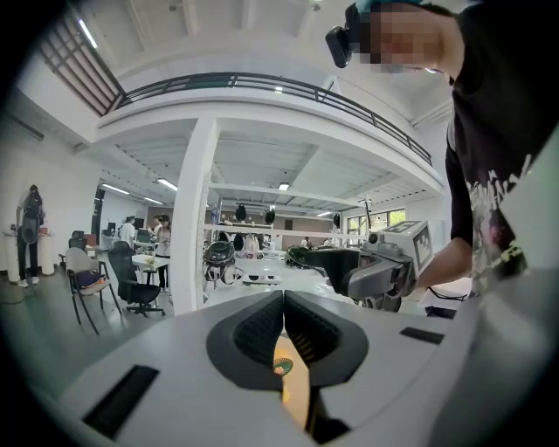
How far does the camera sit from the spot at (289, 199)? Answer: The camera is 1.68 metres from the spot at (289, 199).
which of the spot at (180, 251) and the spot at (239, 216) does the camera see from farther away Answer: The spot at (239, 216) sits farther back.
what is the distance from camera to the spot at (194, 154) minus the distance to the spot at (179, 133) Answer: Looks like -0.25 metres.
